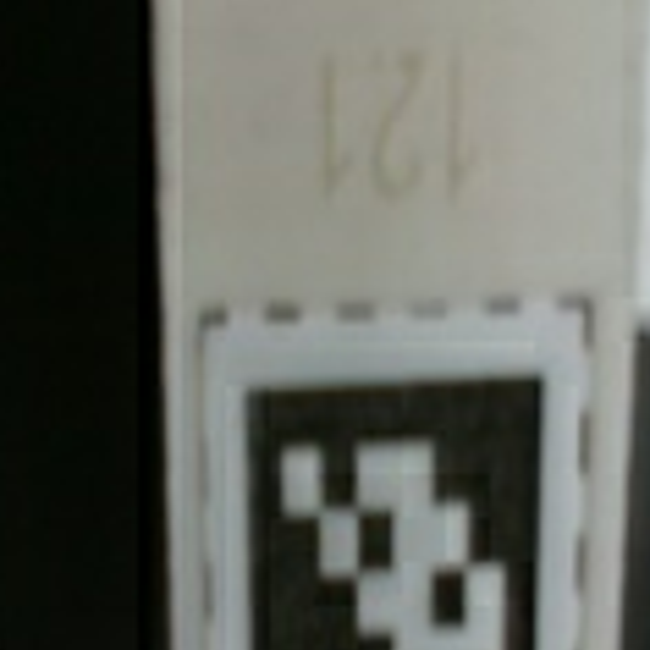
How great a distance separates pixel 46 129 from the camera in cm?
10.5

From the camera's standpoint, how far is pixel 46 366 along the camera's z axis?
10.9 cm

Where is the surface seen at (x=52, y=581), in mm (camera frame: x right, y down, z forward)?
(-35, 19, 112)

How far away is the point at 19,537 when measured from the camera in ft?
0.363

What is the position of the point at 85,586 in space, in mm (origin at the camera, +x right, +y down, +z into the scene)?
(-31, 19, 112)

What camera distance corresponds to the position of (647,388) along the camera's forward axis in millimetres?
117

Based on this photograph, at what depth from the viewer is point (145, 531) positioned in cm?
11.2

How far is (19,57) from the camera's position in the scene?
104 mm

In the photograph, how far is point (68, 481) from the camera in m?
0.110

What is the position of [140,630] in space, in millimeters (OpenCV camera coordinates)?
(-24, 23, 114)

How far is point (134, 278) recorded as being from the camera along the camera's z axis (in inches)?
4.26

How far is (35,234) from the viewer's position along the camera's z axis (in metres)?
0.107
